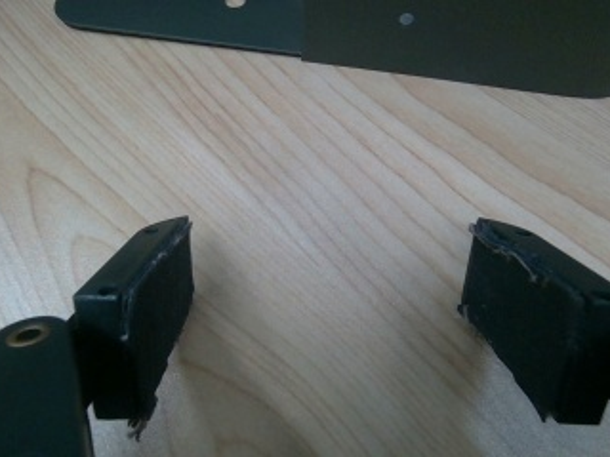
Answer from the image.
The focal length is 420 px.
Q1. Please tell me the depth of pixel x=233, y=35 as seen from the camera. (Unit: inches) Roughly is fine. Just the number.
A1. 6

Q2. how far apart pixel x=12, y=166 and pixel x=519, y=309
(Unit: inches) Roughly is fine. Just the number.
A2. 5

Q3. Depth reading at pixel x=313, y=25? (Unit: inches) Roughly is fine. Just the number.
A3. 5

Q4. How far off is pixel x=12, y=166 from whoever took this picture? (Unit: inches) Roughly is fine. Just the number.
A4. 5

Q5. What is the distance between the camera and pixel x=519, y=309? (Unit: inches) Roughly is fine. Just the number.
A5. 3

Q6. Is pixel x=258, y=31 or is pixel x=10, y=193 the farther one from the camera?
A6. pixel x=258, y=31

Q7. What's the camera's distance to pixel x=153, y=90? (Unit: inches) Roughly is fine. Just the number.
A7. 5

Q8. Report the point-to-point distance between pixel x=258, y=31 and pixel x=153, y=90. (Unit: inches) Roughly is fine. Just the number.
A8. 2

